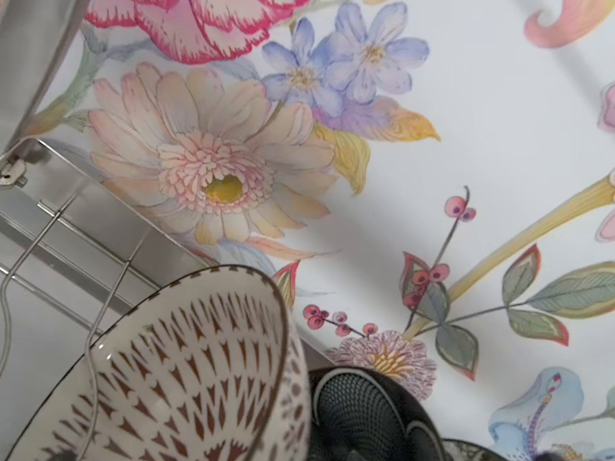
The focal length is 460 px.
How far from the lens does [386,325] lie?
32.3 cm

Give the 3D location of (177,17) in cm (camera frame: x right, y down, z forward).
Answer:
(-6.3, -9.7, 21.8)

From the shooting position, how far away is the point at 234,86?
0.235 metres

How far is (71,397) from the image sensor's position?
0.589ft

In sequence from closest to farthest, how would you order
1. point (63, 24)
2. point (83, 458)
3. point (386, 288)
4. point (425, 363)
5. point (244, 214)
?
point (63, 24) < point (83, 458) < point (244, 214) < point (386, 288) < point (425, 363)

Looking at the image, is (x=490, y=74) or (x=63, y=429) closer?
(x=63, y=429)

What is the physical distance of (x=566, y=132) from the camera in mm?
237

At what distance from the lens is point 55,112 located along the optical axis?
9.78 inches

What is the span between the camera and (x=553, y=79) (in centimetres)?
22.2

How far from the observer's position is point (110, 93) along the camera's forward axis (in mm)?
241

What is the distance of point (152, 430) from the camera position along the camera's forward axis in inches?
7.38

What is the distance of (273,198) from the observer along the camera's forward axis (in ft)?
0.890

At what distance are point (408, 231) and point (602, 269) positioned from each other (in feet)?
0.397

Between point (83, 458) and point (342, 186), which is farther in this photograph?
point (342, 186)

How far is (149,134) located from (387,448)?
0.630 feet

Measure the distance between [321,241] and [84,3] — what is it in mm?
184

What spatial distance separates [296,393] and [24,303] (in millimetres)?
162

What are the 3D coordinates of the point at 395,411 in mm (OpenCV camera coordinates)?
(36, 69, 192)

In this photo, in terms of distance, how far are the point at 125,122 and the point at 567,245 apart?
263mm

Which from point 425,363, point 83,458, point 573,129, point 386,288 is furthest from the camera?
point 425,363

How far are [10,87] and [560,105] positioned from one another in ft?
0.787

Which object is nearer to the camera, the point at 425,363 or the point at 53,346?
the point at 53,346

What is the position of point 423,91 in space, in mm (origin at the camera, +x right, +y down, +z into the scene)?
(58, -66, 231)
